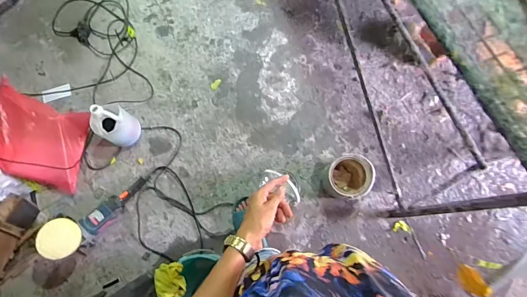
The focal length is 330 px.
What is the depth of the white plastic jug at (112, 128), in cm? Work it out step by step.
Edges: (89, 109), (140, 137)
Actual size ≈ 25.1 cm
Size in pixels = √((140 − 89)² + (137 − 109)²) = 58 px
Distance = focal length × actual size ÷ size in pixels = 330 × 25.1 ÷ 58 = 142.8 cm
